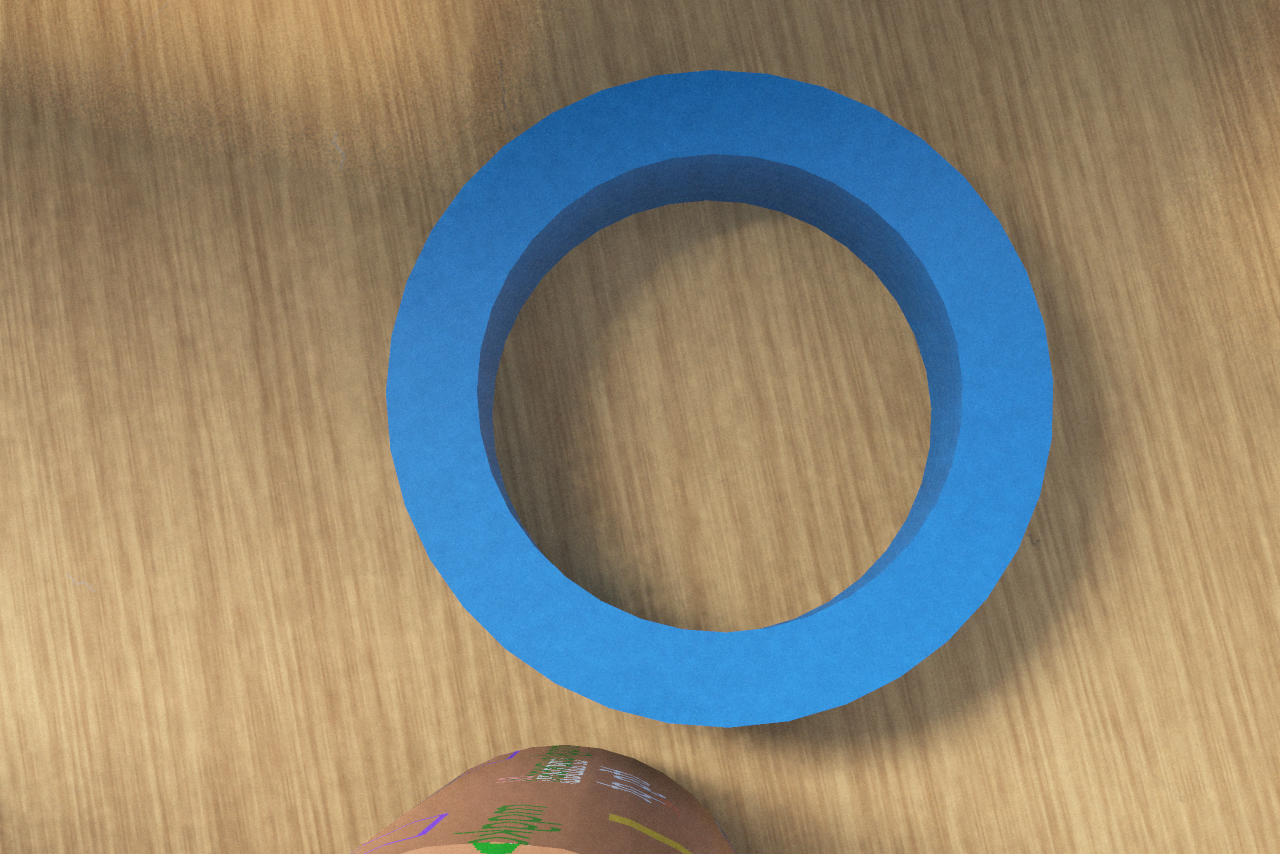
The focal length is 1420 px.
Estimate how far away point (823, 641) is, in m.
0.22
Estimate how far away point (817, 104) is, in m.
0.23
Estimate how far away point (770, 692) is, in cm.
21.5
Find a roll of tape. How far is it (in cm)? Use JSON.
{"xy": [813, 183], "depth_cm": 23.1}
